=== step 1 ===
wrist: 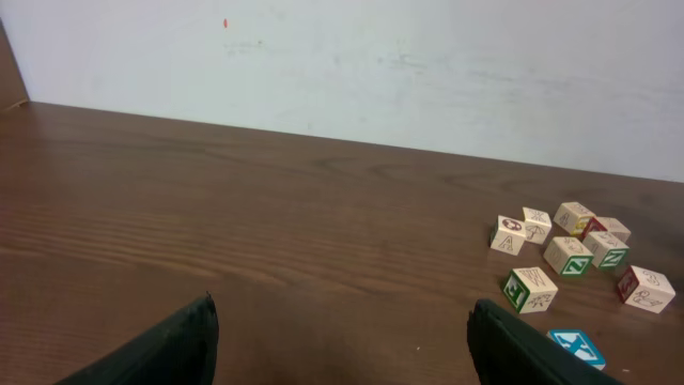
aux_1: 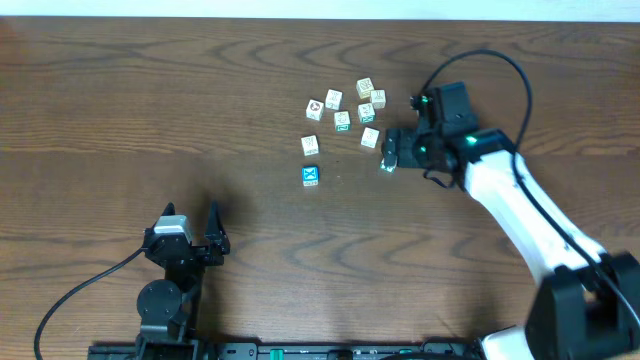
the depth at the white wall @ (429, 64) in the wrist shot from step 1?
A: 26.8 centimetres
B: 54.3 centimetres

B

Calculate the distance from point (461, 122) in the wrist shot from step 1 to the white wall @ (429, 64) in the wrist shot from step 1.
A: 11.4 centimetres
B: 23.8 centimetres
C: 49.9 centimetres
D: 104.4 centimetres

A

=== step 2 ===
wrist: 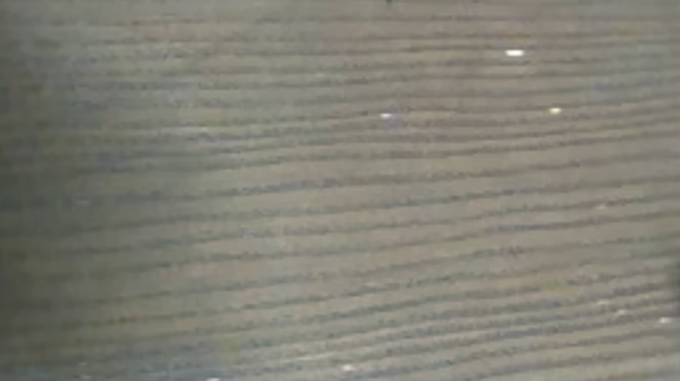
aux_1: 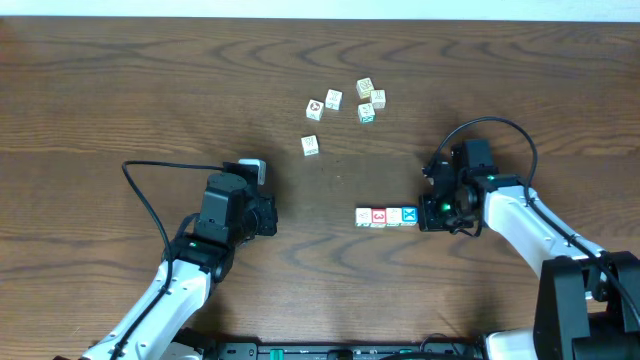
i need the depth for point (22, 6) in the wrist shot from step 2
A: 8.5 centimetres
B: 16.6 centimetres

B

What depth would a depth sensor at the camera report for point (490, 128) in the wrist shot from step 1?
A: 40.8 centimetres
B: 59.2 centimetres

B

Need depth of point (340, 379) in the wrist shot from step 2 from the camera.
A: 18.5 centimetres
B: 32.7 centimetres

A

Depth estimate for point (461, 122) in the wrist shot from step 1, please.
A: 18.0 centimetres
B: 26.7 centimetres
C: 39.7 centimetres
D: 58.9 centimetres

D

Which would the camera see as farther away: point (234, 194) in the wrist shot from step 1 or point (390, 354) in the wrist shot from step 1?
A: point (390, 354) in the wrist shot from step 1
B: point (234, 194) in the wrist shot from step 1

B

